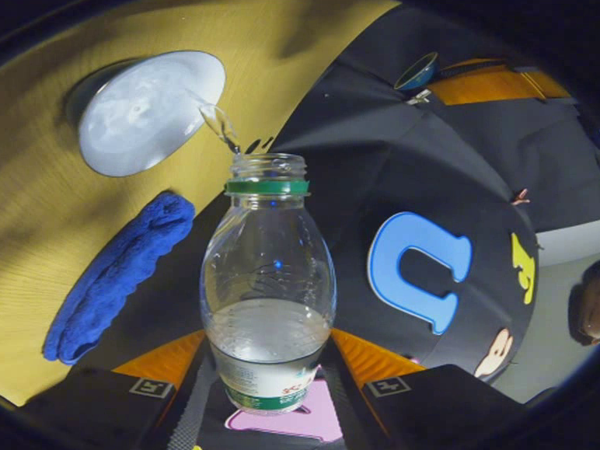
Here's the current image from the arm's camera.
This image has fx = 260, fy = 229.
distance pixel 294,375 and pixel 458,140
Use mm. Roughly 589 mm
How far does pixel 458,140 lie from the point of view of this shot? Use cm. Roughly 44.4 cm
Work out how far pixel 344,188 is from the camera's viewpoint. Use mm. Roughly 478 mm
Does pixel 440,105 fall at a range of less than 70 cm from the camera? Yes
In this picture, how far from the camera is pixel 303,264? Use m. Roughly 0.095 m
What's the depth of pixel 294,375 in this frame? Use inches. Roughly 3.9 in
